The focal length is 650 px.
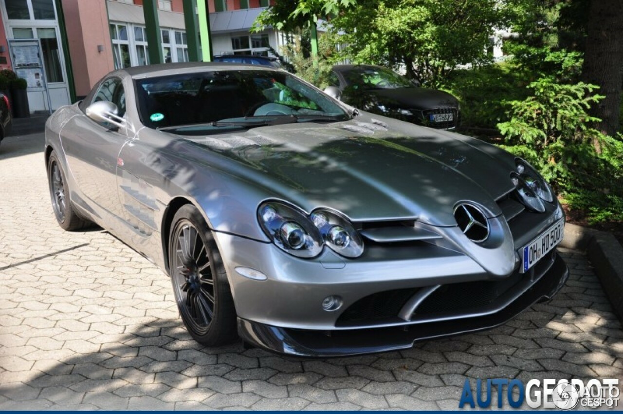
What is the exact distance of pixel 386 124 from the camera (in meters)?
4.86

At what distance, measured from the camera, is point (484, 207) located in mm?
3418

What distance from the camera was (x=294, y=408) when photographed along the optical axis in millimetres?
3068

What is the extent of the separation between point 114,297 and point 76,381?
125 centimetres

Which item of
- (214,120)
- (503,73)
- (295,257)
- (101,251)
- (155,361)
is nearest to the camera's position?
(295,257)

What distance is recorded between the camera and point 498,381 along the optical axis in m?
3.25

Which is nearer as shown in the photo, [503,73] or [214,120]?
[214,120]

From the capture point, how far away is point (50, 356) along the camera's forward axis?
3721mm

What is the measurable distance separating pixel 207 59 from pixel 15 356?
24.1ft

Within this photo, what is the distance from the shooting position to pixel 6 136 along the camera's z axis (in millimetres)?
13438

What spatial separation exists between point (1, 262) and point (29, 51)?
19.9m

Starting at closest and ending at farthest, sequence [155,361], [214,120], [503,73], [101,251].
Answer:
1. [155,361]
2. [214,120]
3. [101,251]
4. [503,73]

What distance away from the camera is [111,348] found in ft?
12.5

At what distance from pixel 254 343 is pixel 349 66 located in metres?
9.93

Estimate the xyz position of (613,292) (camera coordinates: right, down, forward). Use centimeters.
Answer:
(194, 55, 420)

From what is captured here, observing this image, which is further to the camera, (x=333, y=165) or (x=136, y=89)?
(x=136, y=89)

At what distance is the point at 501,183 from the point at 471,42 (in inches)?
421

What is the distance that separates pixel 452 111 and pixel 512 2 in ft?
13.8

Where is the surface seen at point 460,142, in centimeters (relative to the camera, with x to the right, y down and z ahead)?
(100, -43, 439)

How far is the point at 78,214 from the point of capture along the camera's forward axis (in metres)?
5.95

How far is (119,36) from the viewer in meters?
26.8

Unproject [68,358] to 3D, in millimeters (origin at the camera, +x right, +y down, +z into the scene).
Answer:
(-1368, 852, 3688)

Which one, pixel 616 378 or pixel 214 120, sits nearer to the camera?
pixel 616 378
